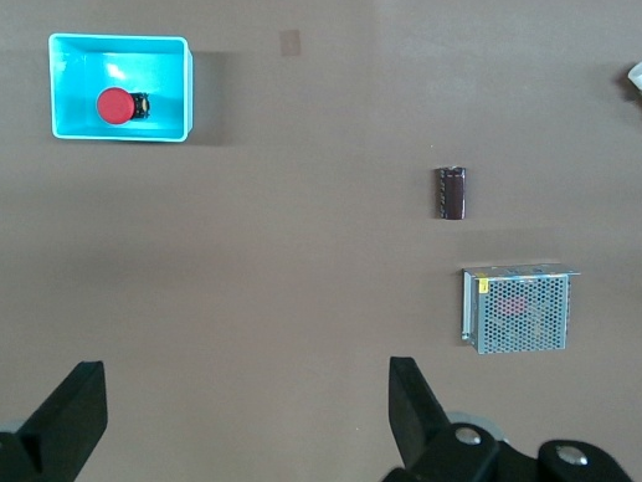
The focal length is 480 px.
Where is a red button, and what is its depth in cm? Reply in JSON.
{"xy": [116, 102], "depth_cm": 49.8}
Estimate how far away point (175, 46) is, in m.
0.523
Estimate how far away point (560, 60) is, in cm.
57.0
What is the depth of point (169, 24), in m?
0.564
